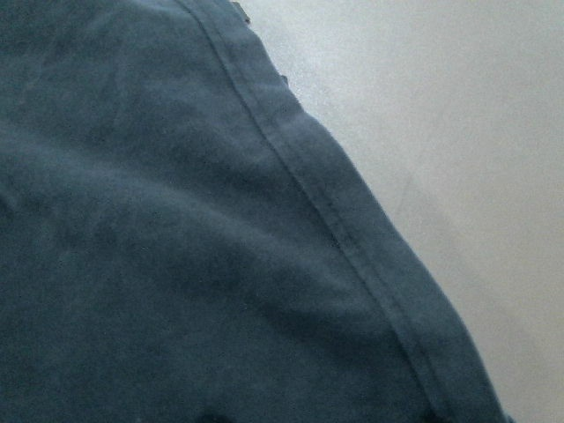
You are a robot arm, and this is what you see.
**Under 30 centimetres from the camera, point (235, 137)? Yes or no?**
yes

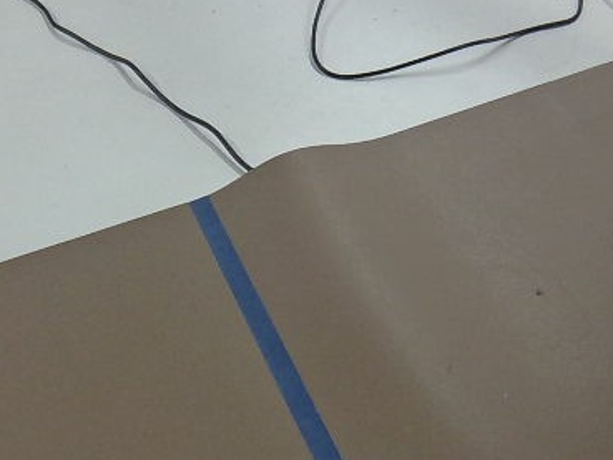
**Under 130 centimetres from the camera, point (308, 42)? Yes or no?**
yes

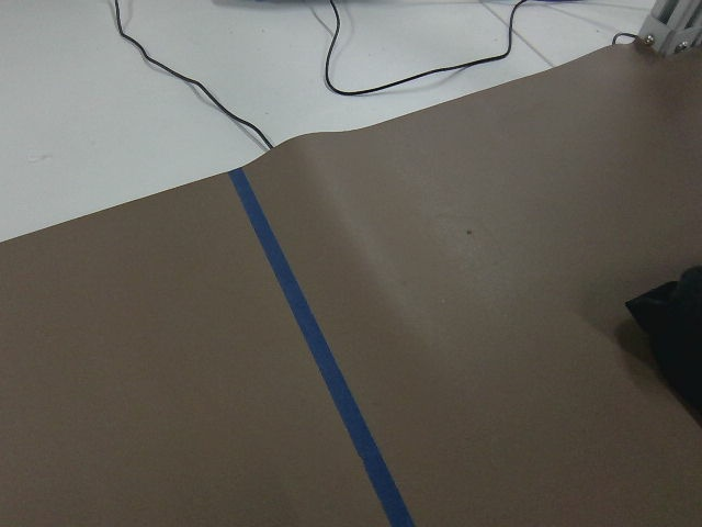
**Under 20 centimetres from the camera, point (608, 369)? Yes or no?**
no

